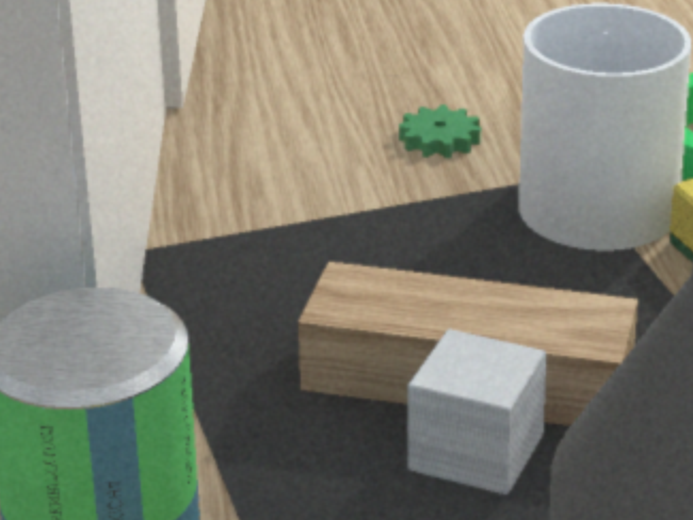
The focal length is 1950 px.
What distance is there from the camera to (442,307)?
2.814 feet

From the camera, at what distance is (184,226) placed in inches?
39.06

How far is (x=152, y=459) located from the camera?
2.329 feet

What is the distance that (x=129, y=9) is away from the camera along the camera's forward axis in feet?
3.004

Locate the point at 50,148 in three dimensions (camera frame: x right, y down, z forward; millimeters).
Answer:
(-111, -42, 743)

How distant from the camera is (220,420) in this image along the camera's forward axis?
852 mm

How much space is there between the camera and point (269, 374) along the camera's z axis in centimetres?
88.1

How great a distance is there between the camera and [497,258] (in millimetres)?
958

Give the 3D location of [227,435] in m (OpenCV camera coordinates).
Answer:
(-0.051, 0.075, 0.843)

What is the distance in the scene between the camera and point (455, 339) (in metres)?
0.822

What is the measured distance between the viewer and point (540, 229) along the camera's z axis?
0.975m
